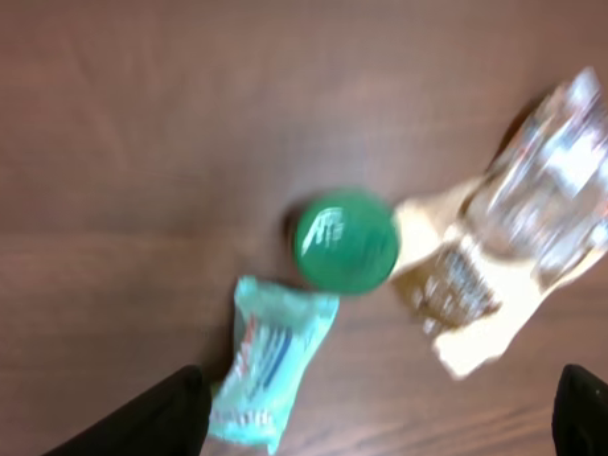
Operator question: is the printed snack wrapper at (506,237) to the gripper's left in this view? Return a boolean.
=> False
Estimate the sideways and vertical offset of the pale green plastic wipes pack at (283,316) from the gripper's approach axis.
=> Left: 5.7 cm and down: 11.6 cm
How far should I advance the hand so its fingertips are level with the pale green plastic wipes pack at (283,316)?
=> 18.5 cm
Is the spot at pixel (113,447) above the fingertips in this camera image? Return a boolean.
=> False
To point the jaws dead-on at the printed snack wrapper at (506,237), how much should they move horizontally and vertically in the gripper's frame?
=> Right: 11.3 cm and down: 7.5 cm
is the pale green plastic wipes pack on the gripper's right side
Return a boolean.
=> False
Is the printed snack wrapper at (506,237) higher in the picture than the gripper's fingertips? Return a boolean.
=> True
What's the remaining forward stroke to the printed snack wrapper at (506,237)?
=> 23.3 cm
